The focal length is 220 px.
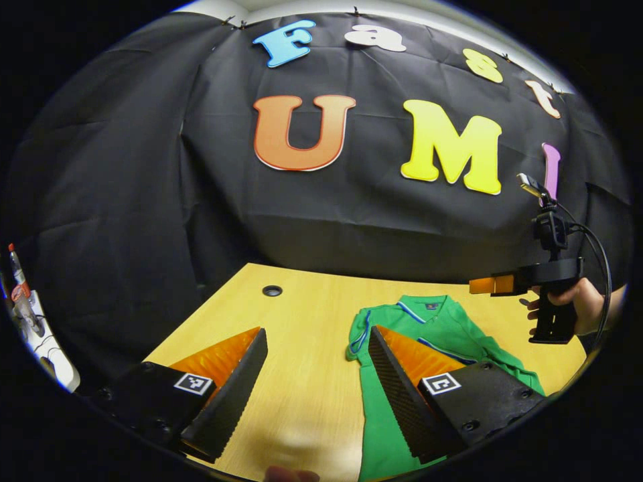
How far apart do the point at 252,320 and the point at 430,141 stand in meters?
0.664

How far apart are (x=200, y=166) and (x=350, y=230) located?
0.502m

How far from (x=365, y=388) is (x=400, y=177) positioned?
54.1 centimetres

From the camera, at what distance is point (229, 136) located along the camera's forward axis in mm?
519

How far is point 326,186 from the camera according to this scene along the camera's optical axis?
1.818 feet

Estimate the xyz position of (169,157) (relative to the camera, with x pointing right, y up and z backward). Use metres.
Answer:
(-0.459, 0.289, -0.481)

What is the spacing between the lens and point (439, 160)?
484 millimetres

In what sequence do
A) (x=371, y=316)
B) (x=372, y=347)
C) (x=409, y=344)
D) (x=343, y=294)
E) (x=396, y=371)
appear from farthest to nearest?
(x=343, y=294) → (x=371, y=316) → (x=372, y=347) → (x=409, y=344) → (x=396, y=371)

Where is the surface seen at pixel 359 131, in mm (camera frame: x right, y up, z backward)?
(101, 333, -500)

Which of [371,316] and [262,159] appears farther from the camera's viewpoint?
[262,159]

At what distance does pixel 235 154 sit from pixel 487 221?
778 mm

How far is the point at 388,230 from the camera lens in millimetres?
563

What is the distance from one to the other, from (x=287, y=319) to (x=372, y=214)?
367 millimetres

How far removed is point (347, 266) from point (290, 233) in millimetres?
197

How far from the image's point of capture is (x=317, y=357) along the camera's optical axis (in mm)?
317

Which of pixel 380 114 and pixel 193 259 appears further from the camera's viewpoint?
pixel 193 259

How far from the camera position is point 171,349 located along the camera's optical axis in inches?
10.51

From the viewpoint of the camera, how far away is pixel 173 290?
57.5cm

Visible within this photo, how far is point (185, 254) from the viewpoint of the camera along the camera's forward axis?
23.89 inches

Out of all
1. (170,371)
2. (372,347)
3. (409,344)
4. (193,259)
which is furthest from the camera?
(193,259)

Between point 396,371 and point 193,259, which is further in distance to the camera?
point 193,259

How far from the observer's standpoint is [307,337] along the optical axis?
1.205 ft

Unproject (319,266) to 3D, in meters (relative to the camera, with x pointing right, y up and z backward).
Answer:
(-0.007, -0.085, -0.634)
